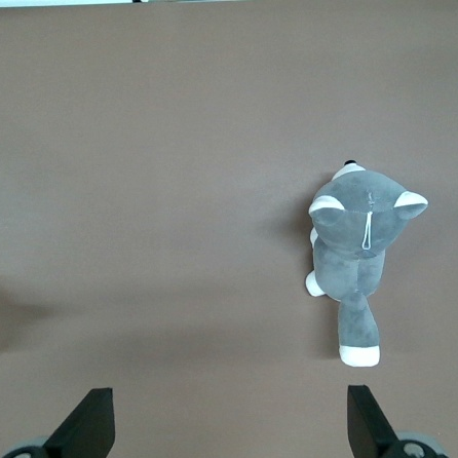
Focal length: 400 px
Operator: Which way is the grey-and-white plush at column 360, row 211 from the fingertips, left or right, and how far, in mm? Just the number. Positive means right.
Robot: 134
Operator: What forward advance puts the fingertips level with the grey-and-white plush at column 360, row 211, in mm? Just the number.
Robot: 308
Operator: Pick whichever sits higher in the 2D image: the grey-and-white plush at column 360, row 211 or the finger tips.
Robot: the grey-and-white plush at column 360, row 211
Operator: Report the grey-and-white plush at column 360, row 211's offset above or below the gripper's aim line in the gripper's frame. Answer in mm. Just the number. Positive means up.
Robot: 68
